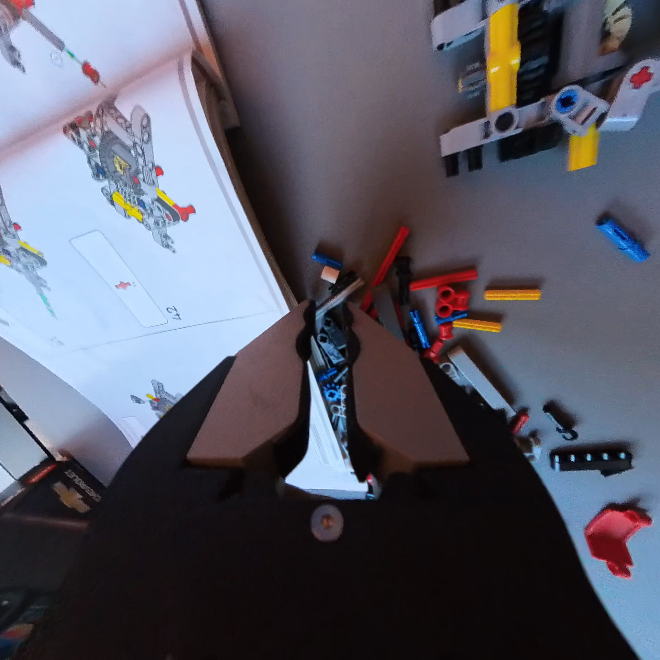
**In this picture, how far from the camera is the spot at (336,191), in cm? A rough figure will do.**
approx. 13 cm

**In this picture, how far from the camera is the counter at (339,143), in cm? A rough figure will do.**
approx. 12 cm

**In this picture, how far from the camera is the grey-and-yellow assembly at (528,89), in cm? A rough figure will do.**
approx. 9 cm

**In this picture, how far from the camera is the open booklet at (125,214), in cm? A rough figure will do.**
approx. 13 cm

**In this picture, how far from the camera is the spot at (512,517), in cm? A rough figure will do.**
approx. 5 cm

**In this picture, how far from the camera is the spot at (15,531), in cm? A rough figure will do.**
approx. 24 cm

